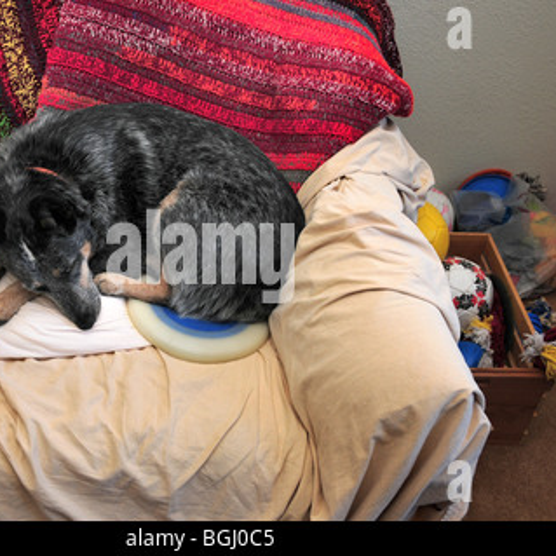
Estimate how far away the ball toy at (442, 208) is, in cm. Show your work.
Endpoints: (428, 191), (454, 225)
True size ≈ 23.0 cm
Size in pixels = √((454 - 428)² + (225 - 191)²) = 43 px
Focal length ≈ 550 px
Distance = focal length · true size / size in pixels = 550 · 23.0 / 43 = 294.2 cm
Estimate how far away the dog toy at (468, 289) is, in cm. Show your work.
Endpoints: (447, 257), (466, 329)
True size ≈ 32.6 cm
Size in pixels = √((466 - 447)² + (329 - 257)²) = 74 px
Distance = focal length · true size / size in pixels = 550 · 32.6 / 74 = 242.3 cm
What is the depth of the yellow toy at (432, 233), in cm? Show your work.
Endpoints: (419, 207), (448, 250)
True size ≈ 25.0 cm
Size in pixels = √((448 - 419)² + (250 - 207)²) = 52 px
Distance = focal length · true size / size in pixels = 550 · 25.0 / 52 = 264.4 cm
